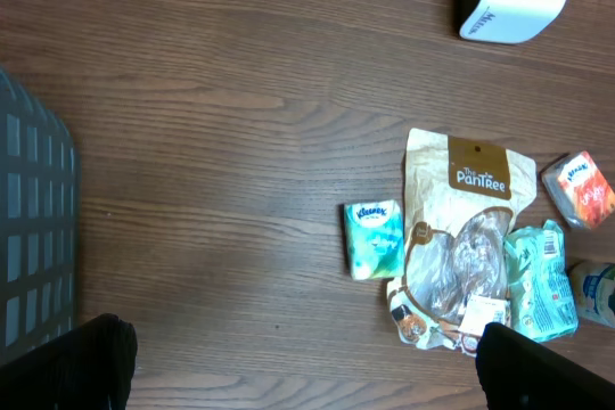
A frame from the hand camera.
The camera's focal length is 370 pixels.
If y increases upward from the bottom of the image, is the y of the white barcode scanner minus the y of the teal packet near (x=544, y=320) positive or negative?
positive
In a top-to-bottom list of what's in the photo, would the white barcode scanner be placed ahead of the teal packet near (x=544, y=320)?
yes
